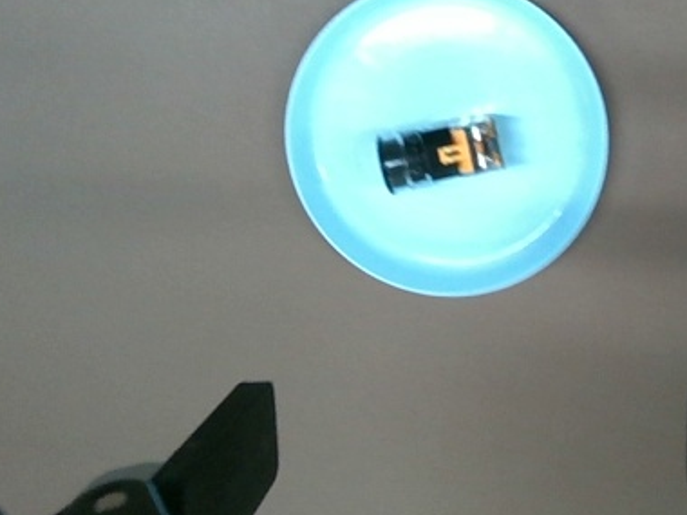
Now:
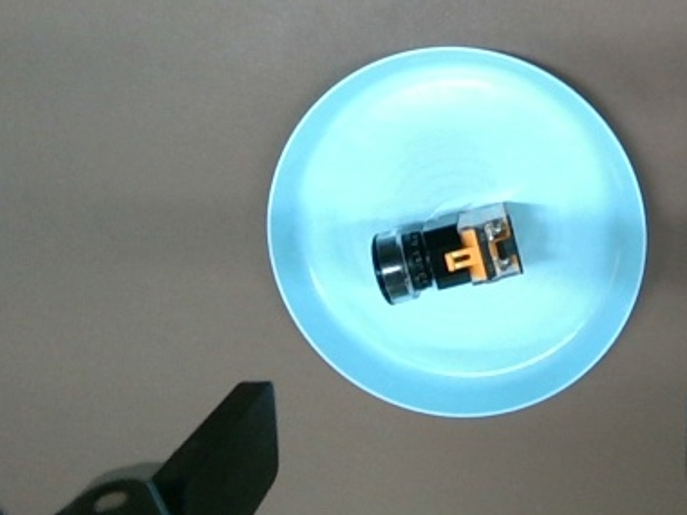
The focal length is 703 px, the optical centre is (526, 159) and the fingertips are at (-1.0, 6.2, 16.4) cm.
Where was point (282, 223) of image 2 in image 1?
[299, 126]
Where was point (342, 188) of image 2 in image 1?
[352, 102]
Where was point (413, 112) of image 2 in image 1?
[415, 35]
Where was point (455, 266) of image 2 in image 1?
[447, 160]
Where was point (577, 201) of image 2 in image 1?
[552, 117]
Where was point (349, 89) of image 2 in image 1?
[361, 12]
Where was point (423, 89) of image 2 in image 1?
[425, 14]
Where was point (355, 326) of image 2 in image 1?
[360, 220]
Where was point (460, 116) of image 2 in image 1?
[455, 39]
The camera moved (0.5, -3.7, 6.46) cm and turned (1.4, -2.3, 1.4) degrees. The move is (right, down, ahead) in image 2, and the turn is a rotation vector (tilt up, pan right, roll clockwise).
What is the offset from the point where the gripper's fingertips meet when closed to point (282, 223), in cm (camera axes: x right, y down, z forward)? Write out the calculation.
In image 1: (299, 126)
Lens distortion: small
Without the rotation = (299, 126) rotated by (-1.4, 2.3, -1.4) degrees = (329, 149)
Parallax in y = 149 − 223 = -74 px
Pixels from centre = 149 − 159 = -10 px
Depth = (focal length × move down − pixels from centre × move ahead) / parallax = (703 × (-3.7) − (-10) × 6.46) / (-74) = (-2601.1 − (-64.6)) / (-74) = -2536.5 / (-74) = 34.3 cm
Right of the camera = (x − centre x) × depth / focal length = (282 − 526) × 34.3 / 703 = -11.9 cm
Down from the camera = (y − centre y) × depth / focal length = (223 − 159) × 34.3 / 703 = 3.1 cm
Offset = (right, down, depth) − fingertips = (-11.9, 3.1, 34.3) − (-1.0, 6.2, 16.4) = (-10.9, -3.1, 17.9) cm
Between the fingers? no
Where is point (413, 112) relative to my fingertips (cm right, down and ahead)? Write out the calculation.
In image 1: (415, 35)
Lens distortion: small
Without the rotation = (415, 35) rotated by (-1.4, 2.3, -1.4) degrees = (441, 56)
Parallax in y = 56 − 112 = -56 px
Pixels from centre = 56 − 159 = -103 px
Depth = (focal length × move down − pixels from centre × move ahead) / parallax = (703 × (-3.7) − (-103) × 6.46) / (-56) = (-2601.1 − (-665.38)) / (-56) = -1935.72 / (-56) = 34.6 cm
Right of the camera = (x − centre x) × depth / focal length = (413 − 526) × 34.6 / 703 = -5.6 cm
Down from the camera = (y − centre y) × depth / focal length = (112 − 159) × 34.6 / 703 = -2.3 cm
Offset = (right, down, depth) − fingertips = (-5.6, -2.3, 34.6) − (-1.0, 6.2, 16.4) = (-4.6, -8.5, 18.2) cm
Between the fingers? no
